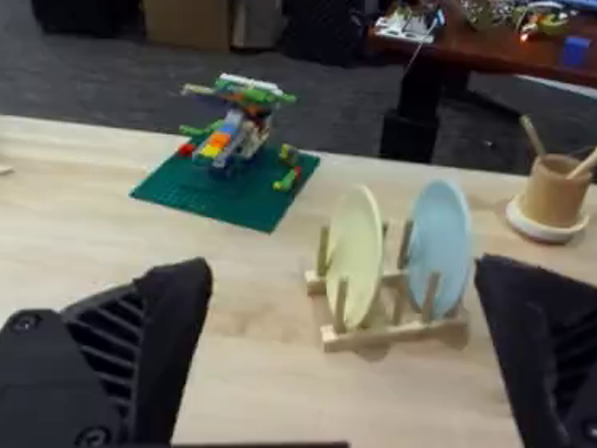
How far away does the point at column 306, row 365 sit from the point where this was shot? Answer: 463 mm
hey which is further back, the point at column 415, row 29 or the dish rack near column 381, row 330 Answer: the point at column 415, row 29
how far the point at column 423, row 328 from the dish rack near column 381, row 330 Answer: 36 mm
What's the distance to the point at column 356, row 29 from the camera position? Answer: 3202 mm
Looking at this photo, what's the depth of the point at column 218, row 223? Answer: 603 mm
